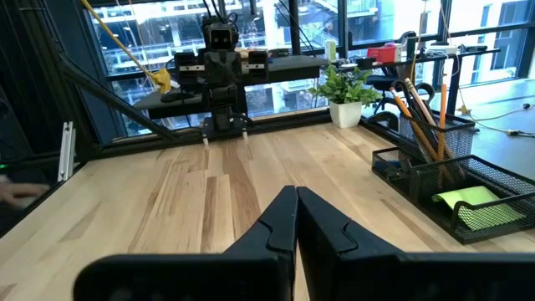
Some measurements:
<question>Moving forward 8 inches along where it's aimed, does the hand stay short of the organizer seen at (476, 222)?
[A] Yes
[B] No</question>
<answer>B</answer>
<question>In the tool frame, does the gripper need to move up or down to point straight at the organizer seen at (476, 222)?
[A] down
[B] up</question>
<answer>A</answer>
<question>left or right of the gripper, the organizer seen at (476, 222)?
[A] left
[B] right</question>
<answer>B</answer>
